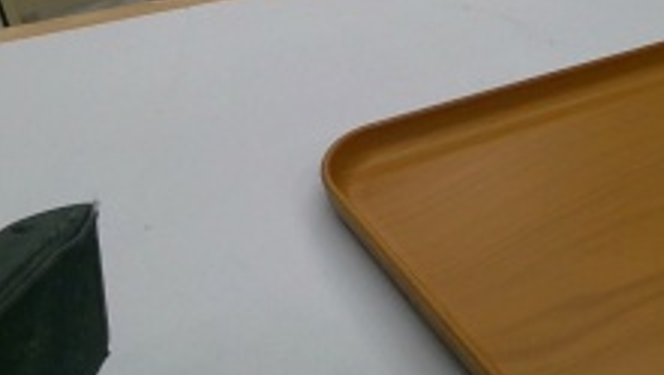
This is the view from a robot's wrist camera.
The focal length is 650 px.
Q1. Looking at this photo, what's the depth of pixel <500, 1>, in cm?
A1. About 40.5 centimetres from the camera.

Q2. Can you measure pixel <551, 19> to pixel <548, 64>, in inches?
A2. Roughly 2.5 inches.

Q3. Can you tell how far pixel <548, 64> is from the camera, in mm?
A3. Pixel <548, 64> sits about 325 millimetres away.

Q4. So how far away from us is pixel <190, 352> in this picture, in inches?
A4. Pixel <190, 352> sits about 7.2 inches away.

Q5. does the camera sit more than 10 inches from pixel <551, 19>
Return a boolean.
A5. True

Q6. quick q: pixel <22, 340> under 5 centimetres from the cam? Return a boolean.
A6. False

